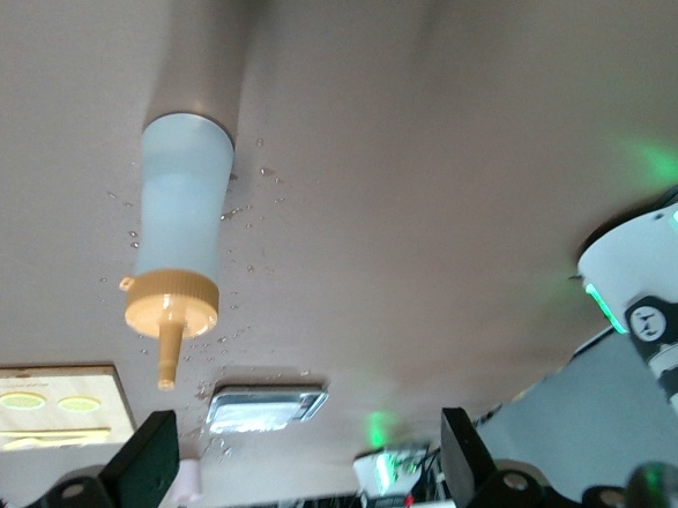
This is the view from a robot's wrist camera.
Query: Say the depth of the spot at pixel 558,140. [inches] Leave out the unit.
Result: 16.1
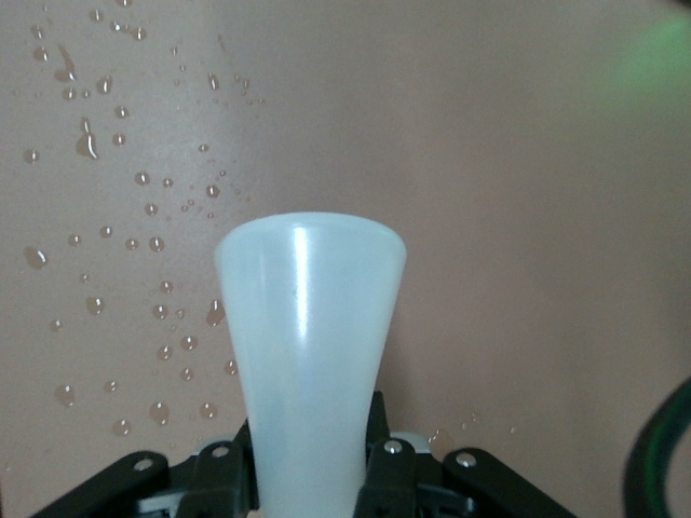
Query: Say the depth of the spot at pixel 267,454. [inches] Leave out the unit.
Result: 4.7
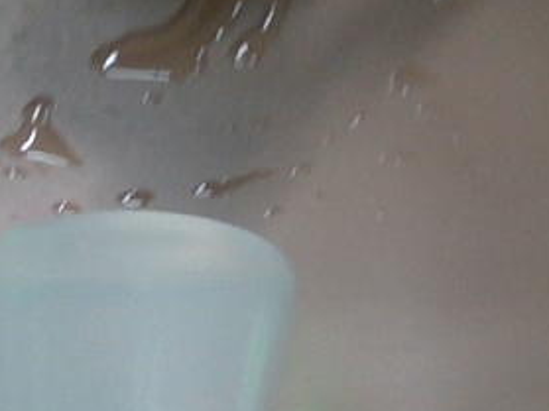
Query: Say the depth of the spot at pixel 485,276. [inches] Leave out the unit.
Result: 13.1
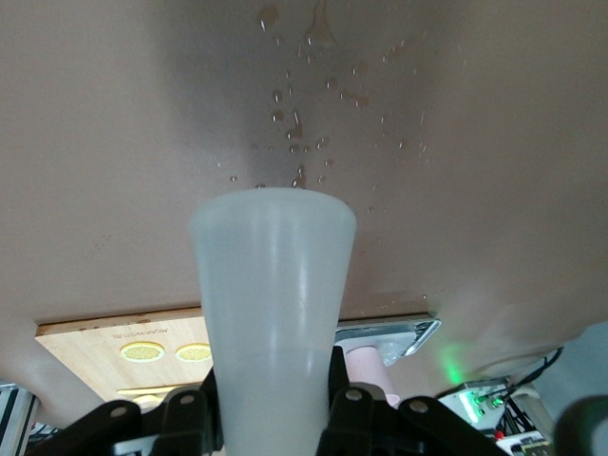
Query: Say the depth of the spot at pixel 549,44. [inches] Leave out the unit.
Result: 11.4
